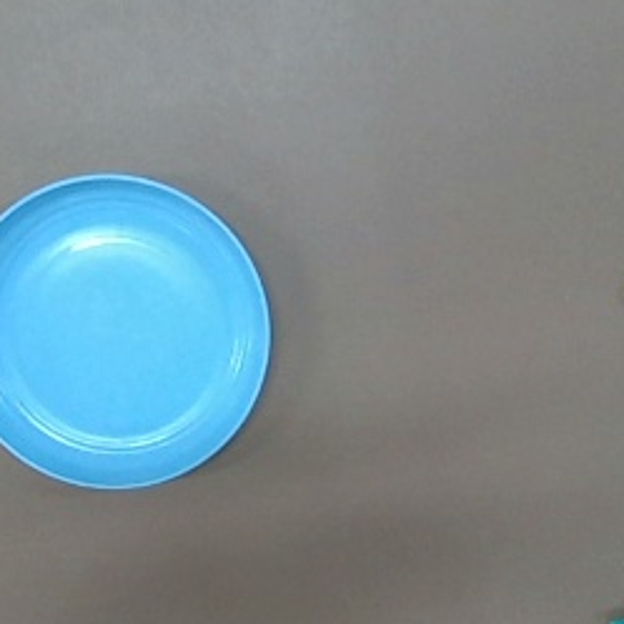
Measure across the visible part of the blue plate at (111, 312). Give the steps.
True size ≈ 19.6 cm
Edges: (111, 176), (111, 487)
Size in pixels = 487 − 176 = 311 px
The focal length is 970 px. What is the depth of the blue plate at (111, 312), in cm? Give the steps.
Depth = focal length × true size ÷ size in pixels = 970 × 19.6 ÷ 311 = 61.1 cm
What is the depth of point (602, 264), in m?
0.621
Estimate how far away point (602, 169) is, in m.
0.611
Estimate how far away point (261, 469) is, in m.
0.644
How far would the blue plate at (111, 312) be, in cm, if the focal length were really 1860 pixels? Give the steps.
Depth = focal length × true size ÷ size in pixels = 1860 × 19.6 ÷ 311 = 117.2 cm
